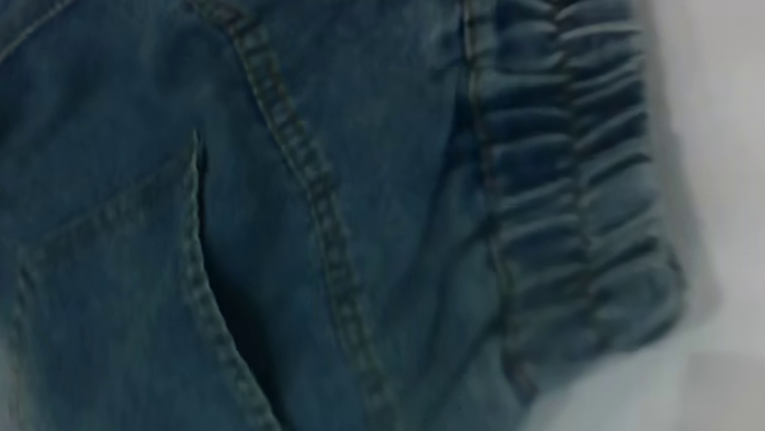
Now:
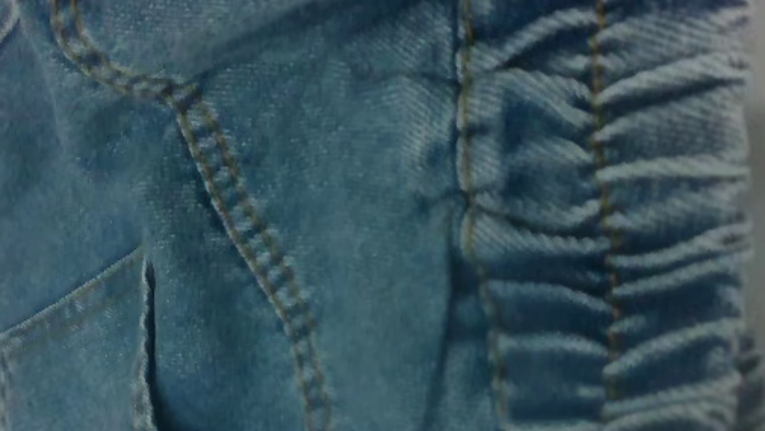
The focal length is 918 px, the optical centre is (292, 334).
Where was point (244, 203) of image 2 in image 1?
[282, 102]
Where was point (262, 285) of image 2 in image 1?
[291, 164]
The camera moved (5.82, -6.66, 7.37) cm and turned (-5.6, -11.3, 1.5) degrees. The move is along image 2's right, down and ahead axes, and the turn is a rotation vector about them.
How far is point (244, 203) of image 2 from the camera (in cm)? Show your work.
In image 1: (282, 102)
Lens distortion: small
Without the rotation = (282, 102) rotated by (5.6, 11.3, -1.5) degrees = (460, -3)
Parallax in x = 460 - 244 = 216 px
Pixels from centre = 460 - 292 = 168 px
Depth = (focal length · move right - pixels from centre · move ahead) / parallax = (918 · 5.82 - 168 · 7.37) / 216 = (5342.76 - 1238.16) / 216 = 4104.6 / 216 = 19.0 cm
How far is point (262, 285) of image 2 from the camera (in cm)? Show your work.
In image 1: (291, 164)
Lens distortion: small
Without the rotation = (291, 164) rotated by (5.6, 11.3, -1.5) degrees = (471, 62)
Parallax in y = 62 - 285 = -223 px
Pixels from centre = 62 - 334 = -272 px
Depth = (focal length · move down - pixels from centre · move ahead) / parallax = (918 · (-6.66) - (-272) · 7.37) / (-223) = (-6113.88 - (-2004.64)) / (-223) = -4109.24 / (-223) = 18.4 cm
